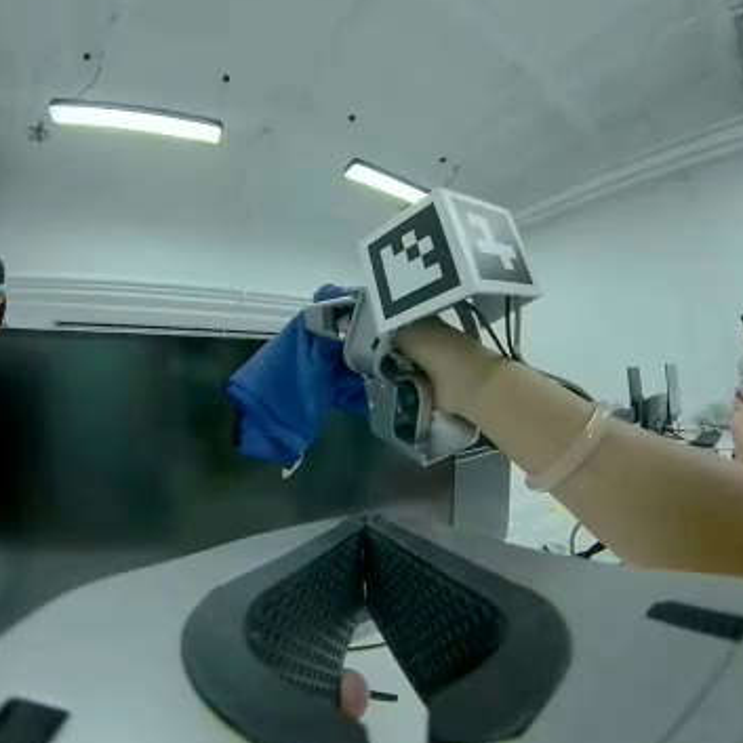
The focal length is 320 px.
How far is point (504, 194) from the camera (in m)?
3.188
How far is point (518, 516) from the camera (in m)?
0.829
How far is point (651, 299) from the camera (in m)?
2.046
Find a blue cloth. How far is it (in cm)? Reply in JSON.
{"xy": [287, 390], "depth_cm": 28.3}
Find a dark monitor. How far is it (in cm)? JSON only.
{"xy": [85, 457], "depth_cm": 22.0}
